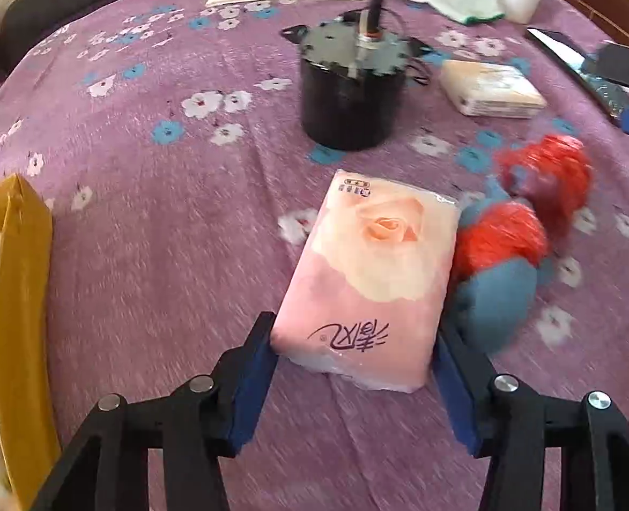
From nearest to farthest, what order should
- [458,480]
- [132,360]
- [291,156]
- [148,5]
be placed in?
[458,480] < [132,360] < [291,156] < [148,5]

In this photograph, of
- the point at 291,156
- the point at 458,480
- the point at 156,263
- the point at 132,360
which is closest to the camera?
the point at 458,480

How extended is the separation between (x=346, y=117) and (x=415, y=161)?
46mm

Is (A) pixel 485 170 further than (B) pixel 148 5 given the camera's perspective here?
No

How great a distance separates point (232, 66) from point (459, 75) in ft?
0.546

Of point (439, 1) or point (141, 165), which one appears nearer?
point (141, 165)

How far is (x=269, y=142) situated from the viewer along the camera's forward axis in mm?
179

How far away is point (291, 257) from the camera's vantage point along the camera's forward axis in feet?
0.480

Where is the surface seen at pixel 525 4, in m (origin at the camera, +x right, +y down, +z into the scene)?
(0.230, -0.283, 0.231)

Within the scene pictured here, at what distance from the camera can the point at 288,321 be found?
10.6 centimetres

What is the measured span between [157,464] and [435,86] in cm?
27.2

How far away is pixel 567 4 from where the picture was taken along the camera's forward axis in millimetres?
242

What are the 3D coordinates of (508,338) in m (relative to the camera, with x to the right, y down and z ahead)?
(0.073, 0.033, 0.108)

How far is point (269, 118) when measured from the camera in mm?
188

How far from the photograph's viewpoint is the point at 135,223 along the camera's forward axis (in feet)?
0.523

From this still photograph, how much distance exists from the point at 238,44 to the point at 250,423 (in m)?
0.275

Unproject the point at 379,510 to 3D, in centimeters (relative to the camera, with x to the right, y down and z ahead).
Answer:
(2.1, 9.8, 9.6)

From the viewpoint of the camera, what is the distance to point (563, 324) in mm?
121

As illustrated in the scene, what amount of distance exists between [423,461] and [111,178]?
8.73 inches

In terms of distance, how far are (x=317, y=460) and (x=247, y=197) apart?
0.408 ft

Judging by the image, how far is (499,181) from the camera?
0.470 feet

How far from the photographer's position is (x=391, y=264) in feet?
0.354

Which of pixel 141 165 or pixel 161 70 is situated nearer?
pixel 141 165
